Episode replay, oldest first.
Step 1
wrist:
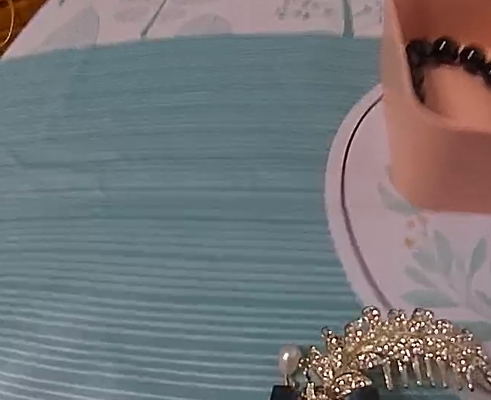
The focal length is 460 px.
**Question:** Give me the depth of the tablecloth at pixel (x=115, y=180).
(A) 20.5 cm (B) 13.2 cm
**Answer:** (A)

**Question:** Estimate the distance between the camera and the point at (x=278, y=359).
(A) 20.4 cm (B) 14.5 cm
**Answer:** (B)

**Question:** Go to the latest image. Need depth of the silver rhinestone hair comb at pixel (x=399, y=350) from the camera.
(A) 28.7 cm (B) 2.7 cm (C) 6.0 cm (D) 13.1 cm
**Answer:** (D)

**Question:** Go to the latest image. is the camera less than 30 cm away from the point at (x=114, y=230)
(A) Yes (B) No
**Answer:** (A)

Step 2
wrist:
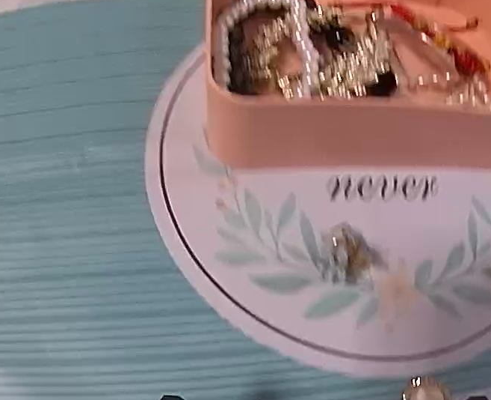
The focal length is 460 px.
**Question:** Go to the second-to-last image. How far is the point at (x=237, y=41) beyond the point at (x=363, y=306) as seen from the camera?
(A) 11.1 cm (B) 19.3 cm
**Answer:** (A)

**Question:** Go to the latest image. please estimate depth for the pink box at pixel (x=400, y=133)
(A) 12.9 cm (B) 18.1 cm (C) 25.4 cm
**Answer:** (B)

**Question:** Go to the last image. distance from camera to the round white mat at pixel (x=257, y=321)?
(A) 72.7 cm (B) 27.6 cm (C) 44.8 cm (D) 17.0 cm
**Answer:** (D)

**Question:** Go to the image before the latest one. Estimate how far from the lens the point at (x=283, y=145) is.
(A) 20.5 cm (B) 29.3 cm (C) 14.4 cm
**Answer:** (A)

